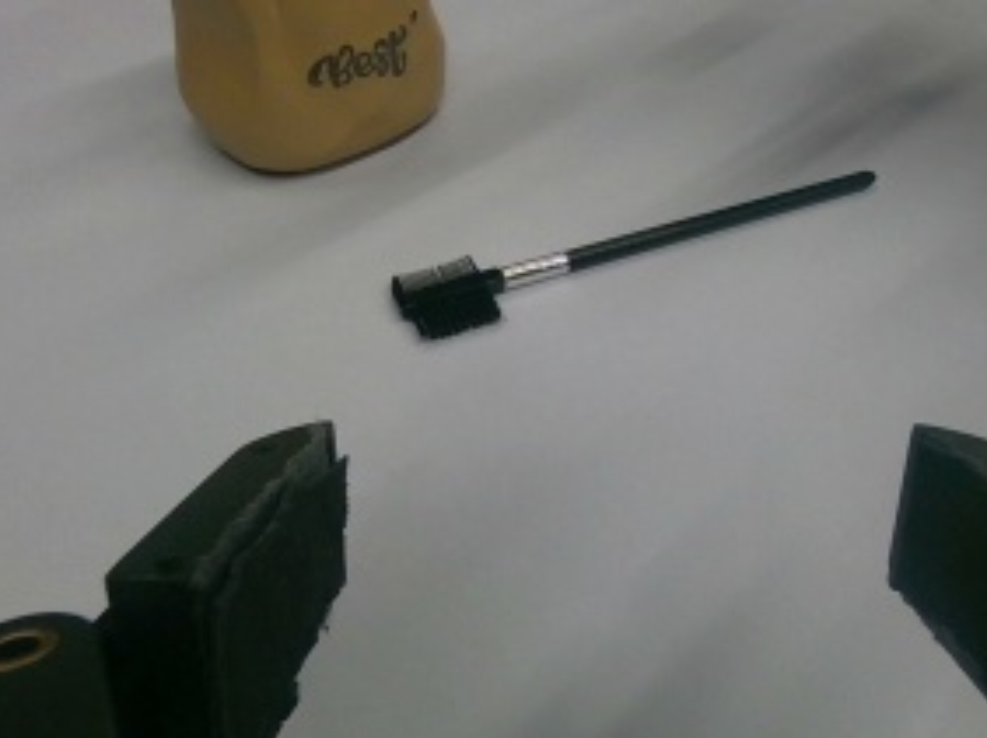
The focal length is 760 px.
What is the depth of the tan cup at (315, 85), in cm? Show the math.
Actual size ≈ 8.0 cm
Endpoints: (180, 85), (442, 85)
Size in the image = 442 - 180 = 262 px
Depth = focal length * actual size / size in the image = 760 * 8.0 / 262 = 23.2 cm
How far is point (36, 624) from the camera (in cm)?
6.5
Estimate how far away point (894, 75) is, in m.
0.304
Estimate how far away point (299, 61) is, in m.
0.215
